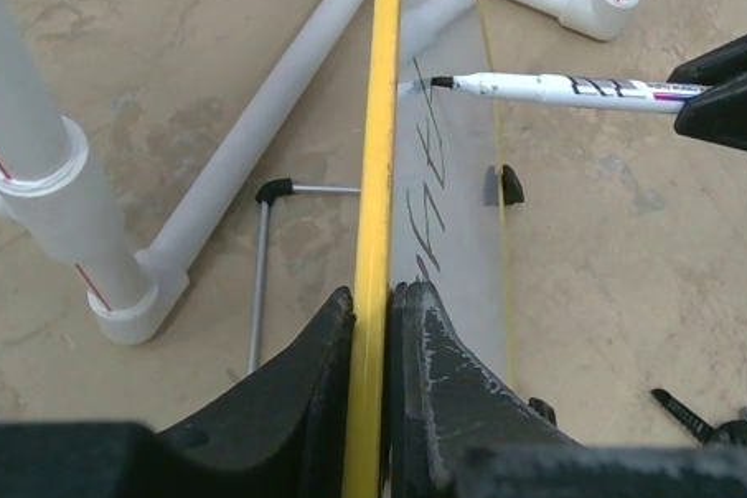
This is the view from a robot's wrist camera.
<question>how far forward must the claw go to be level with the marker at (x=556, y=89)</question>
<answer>89 millimetres</answer>
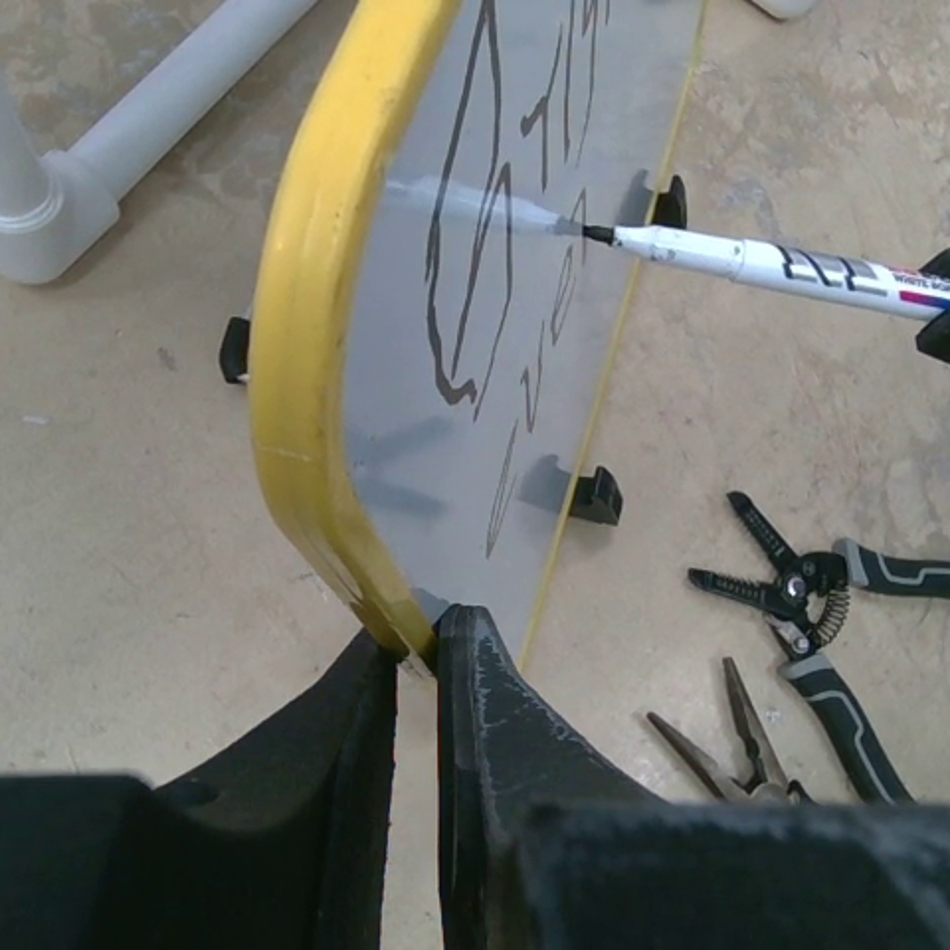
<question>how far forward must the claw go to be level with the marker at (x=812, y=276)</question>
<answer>78 millimetres</answer>
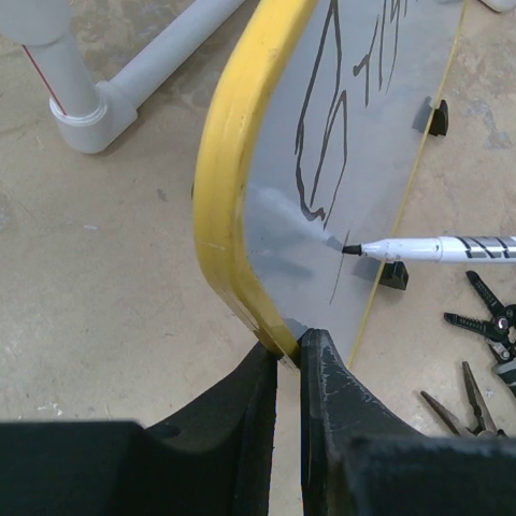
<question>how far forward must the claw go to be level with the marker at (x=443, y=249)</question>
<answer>33 millimetres</answer>
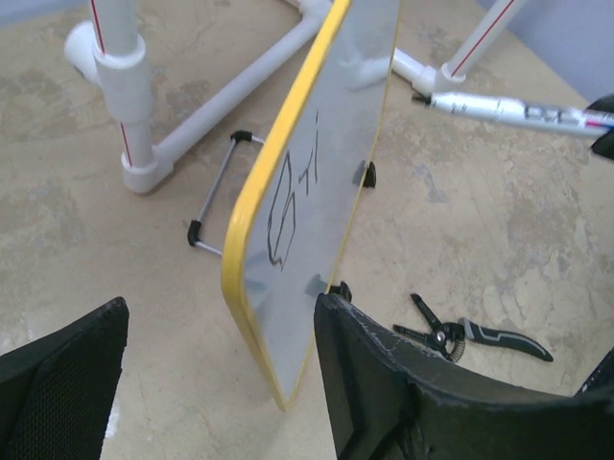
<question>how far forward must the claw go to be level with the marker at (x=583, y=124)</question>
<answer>59 millimetres</answer>
